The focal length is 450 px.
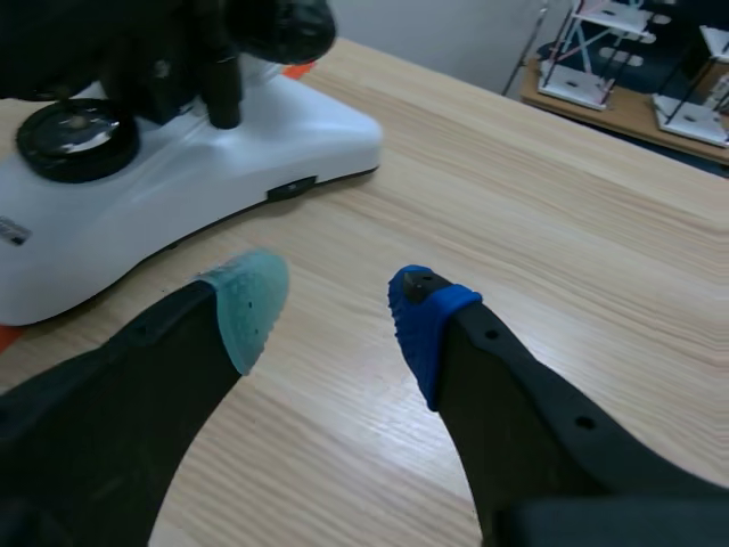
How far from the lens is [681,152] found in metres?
0.99

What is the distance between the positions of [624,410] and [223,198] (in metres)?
0.31

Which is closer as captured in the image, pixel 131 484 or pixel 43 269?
pixel 131 484

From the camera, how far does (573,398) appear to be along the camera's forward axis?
61mm

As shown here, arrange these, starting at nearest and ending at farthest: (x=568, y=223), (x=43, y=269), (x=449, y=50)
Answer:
(x=43, y=269)
(x=568, y=223)
(x=449, y=50)

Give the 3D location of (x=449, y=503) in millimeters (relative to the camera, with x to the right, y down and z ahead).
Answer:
(43, 130, 248)

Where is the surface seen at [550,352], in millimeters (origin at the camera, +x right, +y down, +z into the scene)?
(126, 57, 312)

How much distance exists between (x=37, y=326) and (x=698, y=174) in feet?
1.93

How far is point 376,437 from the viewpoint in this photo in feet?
0.86

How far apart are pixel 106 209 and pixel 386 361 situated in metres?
0.19

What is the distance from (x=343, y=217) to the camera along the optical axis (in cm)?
35.9

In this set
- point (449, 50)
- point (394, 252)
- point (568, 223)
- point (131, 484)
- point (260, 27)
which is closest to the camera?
point (131, 484)

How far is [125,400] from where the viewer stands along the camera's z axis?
6.7 cm

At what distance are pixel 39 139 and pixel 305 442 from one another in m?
0.23

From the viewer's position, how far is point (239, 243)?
33.1 cm

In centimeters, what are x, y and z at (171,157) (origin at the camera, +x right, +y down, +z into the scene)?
(-12.7, -7.2, 28.1)

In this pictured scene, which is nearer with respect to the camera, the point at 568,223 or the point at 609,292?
the point at 609,292

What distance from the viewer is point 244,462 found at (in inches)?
9.71

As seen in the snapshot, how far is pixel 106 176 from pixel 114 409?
0.774ft

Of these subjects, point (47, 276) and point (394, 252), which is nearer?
point (47, 276)

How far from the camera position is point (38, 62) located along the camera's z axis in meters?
0.17

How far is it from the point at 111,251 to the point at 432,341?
24.5 cm

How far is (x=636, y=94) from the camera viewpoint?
3.537 ft
